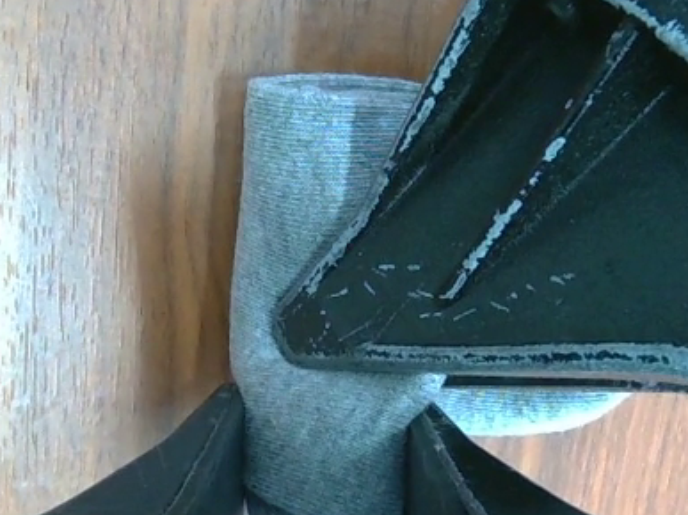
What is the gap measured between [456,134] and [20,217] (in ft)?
0.300

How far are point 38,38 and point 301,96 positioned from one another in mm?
57

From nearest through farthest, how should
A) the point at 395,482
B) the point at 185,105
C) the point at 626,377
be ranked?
1. the point at 626,377
2. the point at 395,482
3. the point at 185,105

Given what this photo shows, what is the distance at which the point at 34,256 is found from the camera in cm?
14.6

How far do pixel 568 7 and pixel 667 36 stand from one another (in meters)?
0.024

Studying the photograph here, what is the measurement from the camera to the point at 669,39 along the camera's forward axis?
0.078 metres

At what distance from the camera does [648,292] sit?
8.5 centimetres

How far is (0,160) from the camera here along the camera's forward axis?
141mm

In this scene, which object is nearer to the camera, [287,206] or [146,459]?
[146,459]

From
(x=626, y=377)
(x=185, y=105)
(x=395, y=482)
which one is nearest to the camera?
(x=626, y=377)

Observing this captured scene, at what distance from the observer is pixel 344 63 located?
0.158 meters

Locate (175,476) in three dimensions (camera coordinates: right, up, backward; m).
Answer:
(-0.022, -0.029, -0.090)

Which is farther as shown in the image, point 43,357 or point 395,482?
point 43,357

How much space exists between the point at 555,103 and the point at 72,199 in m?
0.099

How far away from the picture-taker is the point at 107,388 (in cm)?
15.6

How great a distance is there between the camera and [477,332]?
10.0cm

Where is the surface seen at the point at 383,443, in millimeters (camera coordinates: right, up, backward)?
(7, -32, -120)

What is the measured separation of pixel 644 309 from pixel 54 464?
131 mm

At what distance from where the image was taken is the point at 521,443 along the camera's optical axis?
7.48 inches

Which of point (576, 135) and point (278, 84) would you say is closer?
point (576, 135)

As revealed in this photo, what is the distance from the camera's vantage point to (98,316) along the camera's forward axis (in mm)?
152

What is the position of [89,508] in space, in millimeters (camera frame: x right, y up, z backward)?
(-30, -29, -78)

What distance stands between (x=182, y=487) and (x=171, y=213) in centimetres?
7.9
